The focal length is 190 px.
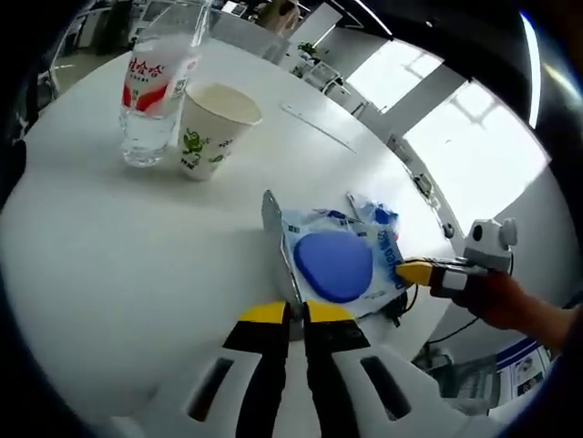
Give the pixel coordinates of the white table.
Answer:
(109, 265)

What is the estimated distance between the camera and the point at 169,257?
0.402ft

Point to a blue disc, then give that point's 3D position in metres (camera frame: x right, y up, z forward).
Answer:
[339, 265], at (0.044, -0.049, 0.194)

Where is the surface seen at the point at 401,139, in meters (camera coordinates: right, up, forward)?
(1.643, 1.242, 2.560)

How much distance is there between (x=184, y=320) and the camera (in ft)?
0.346

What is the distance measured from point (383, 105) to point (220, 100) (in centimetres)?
385.2

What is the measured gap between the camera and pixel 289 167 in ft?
0.936

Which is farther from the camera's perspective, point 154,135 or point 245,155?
point 245,155

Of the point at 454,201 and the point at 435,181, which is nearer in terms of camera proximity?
the point at 454,201

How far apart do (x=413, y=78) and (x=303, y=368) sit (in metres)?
4.144

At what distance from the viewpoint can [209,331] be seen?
0.367 feet

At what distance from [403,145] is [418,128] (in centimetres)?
41.6

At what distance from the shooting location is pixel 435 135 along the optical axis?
2.112m

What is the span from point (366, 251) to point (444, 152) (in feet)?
9.319

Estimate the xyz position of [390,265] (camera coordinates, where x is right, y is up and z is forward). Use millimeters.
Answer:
(120, -61, 225)

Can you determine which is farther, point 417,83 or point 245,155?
point 417,83

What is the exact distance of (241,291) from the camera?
146mm

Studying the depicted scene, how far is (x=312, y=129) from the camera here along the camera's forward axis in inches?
17.69

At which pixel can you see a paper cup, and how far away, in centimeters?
(211, 128), 12.5 centimeters

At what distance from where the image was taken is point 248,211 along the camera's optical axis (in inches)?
7.68
